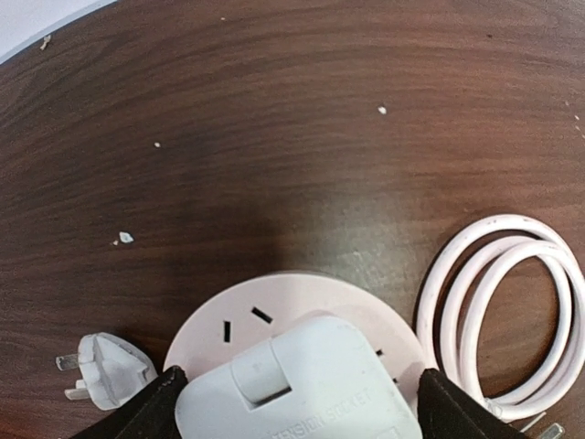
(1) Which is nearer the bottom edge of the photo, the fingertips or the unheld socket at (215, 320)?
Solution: The fingertips are nearer the bottom of the photo than the unheld socket at (215, 320).
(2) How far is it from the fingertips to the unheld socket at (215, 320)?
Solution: The fingertips are 4 cm from the unheld socket at (215, 320).
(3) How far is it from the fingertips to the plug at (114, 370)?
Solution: The fingertips are 8 cm from the plug at (114, 370).
